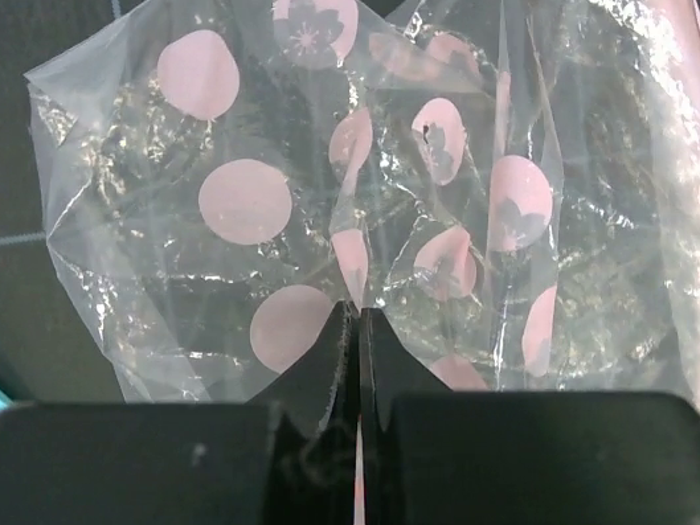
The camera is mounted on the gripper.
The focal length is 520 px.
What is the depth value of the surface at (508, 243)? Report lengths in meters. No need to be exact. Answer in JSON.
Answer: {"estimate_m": 0.23}
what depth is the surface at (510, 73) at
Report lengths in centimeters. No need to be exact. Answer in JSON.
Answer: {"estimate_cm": 23}
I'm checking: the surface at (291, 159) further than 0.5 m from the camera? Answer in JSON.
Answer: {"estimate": false}
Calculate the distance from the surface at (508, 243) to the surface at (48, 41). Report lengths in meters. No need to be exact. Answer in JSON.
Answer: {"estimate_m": 0.22}
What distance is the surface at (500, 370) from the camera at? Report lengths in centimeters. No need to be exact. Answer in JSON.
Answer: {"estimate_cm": 24}
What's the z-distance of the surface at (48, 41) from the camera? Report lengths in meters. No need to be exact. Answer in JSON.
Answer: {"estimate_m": 0.23}
